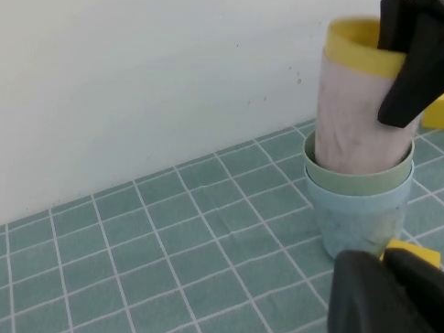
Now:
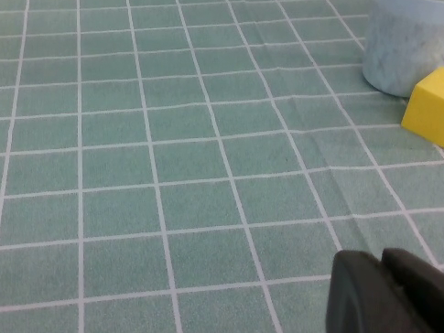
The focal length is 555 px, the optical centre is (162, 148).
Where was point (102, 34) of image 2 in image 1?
[82, 261]
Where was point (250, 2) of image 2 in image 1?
[208, 186]
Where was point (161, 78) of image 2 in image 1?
[146, 301]
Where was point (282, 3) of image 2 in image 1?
[236, 179]
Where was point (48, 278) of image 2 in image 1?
out of view
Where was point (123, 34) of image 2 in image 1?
[101, 256]
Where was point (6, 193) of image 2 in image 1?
out of view
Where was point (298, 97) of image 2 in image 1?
[275, 290]
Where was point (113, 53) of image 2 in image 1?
[97, 282]
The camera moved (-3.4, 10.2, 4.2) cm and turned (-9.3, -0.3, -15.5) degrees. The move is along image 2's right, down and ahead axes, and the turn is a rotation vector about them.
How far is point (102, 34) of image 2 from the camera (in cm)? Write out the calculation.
Match in image 1: (82, 261)
Lens distortion: small
Without the rotation = (82, 261) rotated by (9.3, 0.3, 15.5) degrees = (71, 146)
Disparity in y = 146 - 34 = 112 px
Pixels from centre = 146 - 148 = -2 px
Depth = (focal length * move down - pixels from centre * move ahead) / disparity = (555 * 10.2 - (-2) * 4.2) / 112 = (5661 - (-8.4)) / 112 = 5669.4 / 112 = 50.6 cm
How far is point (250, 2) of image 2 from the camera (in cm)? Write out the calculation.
Match in image 1: (208, 186)
Lens distortion: small
Without the rotation = (208, 186) rotated by (9.3, 0.3, 15.5) degrees = (211, 108)
Disparity in y = 108 - 2 = 106 px
Pixels from centre = 108 - 148 = -40 px
Depth = (focal length * move down - pixels from centre * move ahead) / disparity = (555 * 10.2 - (-40) * 4.2) / 106 = (5661 - (-168)) / 106 = 5829 / 106 = 55.0 cm
